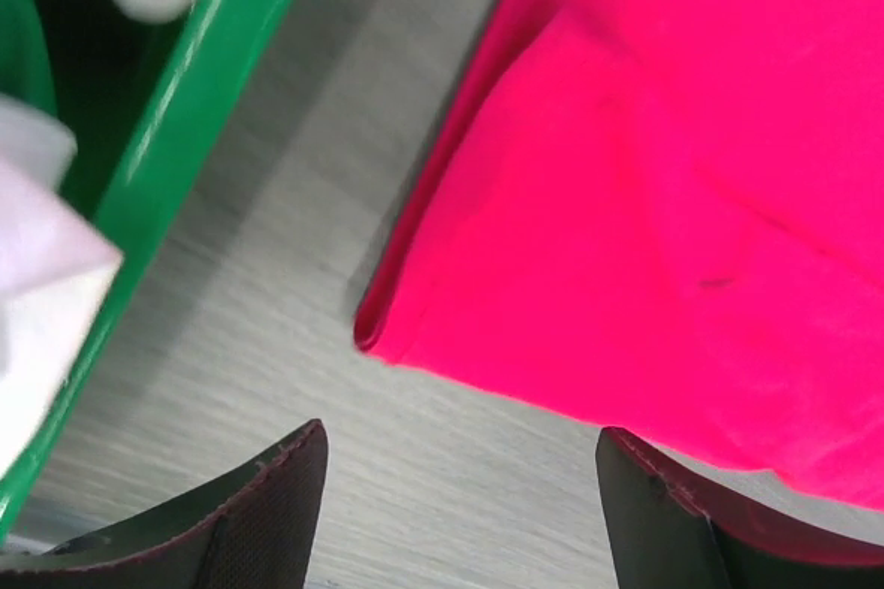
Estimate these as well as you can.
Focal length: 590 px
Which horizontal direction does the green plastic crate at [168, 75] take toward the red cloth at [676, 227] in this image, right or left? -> Right
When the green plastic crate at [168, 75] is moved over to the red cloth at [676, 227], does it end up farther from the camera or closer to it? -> Farther
